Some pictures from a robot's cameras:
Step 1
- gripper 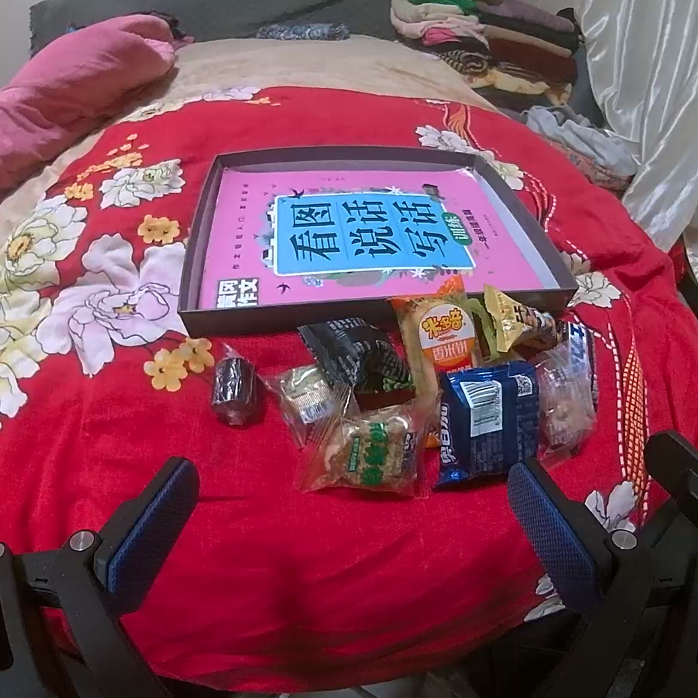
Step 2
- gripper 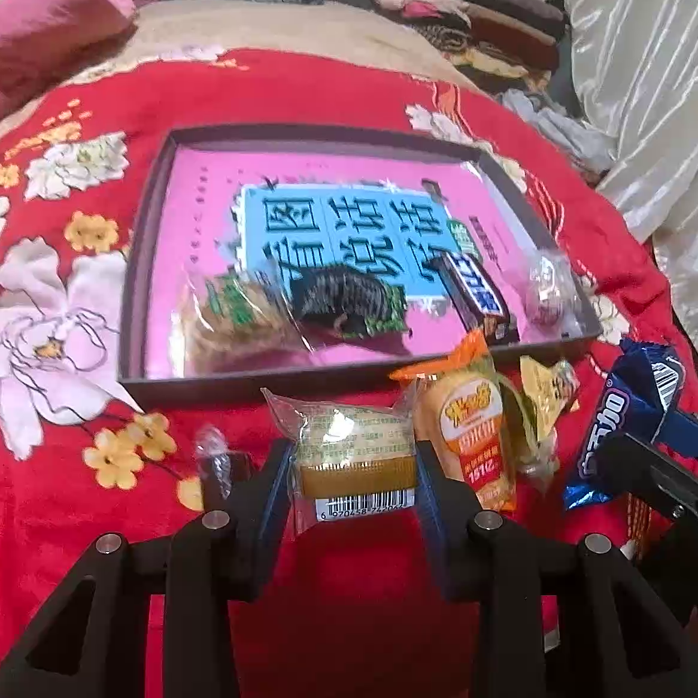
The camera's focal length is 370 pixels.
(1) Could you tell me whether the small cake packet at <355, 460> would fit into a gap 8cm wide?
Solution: Yes.
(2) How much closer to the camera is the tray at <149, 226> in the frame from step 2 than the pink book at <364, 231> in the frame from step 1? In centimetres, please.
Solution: 11.5cm.
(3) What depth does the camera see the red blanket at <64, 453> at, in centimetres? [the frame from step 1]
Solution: 18.4cm.
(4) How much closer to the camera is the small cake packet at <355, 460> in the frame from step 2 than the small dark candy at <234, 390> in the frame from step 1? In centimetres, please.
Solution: 9.6cm.
